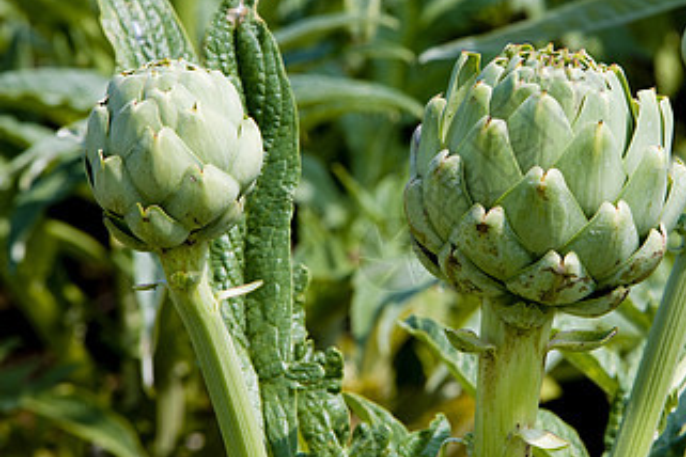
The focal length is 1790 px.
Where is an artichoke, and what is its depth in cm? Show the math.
Position in the image: (543, 182)
Edges: (411, 156), (682, 208)
Apparent span = √((682 - 411)² + (208 - 156)²) = 276 px
Real span ≈ 9.3 cm
Distance from the camera = focal length · real span / apparent span = 1790 · 9.3 / 276 = 60.3 cm
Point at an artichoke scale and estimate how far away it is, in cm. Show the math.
Position in the image: (593, 167)
Edges: (593, 214), (597, 122)
Apparent span = √((597 - 593)² + (214 - 122)²) = 92 px
Real span ≈ 3.1 cm
Distance from the camera = focal length · real span / apparent span = 1790 · 3.1 / 92 = 60.3 cm
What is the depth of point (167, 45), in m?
0.751
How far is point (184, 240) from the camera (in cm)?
62.9
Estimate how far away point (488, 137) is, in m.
0.597
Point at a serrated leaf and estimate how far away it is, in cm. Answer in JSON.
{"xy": [263, 206], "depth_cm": 72.3}
